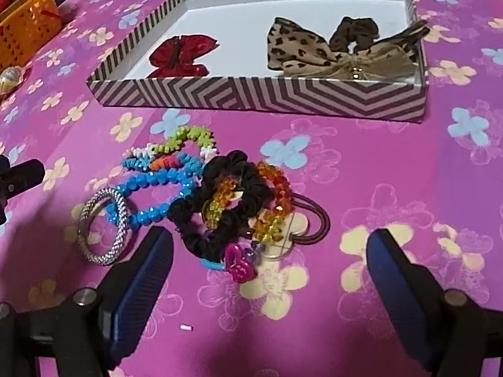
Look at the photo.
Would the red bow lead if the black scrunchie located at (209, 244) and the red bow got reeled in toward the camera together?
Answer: no
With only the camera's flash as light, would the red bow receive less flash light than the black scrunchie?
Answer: yes
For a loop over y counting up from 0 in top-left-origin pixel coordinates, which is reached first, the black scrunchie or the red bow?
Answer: the red bow
